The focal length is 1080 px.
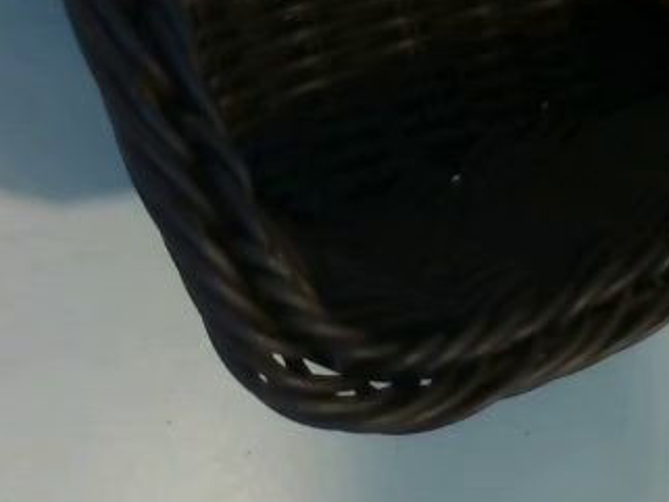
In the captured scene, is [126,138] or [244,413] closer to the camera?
[126,138]

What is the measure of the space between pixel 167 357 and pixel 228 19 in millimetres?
68

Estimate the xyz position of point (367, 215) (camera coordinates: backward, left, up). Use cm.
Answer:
(-21.9, -0.7, 0.7)

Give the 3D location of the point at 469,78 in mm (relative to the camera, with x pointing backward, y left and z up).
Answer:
(-228, -28, 37)

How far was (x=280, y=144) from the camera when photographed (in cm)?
21.6

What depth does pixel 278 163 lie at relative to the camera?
0.709ft

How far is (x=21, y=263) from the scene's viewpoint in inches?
8.51

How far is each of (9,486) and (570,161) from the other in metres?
0.13

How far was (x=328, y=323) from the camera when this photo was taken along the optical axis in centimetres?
16.0

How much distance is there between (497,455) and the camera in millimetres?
247

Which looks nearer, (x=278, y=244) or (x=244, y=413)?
(x=278, y=244)

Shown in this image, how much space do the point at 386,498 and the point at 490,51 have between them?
0.329 feet

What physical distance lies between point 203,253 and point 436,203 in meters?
0.08

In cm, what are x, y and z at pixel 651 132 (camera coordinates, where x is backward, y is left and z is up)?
(-22.0, -6.6, 2.5)

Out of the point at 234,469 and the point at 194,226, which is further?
the point at 234,469

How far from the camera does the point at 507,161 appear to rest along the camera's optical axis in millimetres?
226

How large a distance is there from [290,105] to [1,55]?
2.10 inches

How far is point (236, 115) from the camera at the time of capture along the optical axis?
0.697 ft

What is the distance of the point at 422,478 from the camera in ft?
0.79

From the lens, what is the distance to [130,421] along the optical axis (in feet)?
0.73
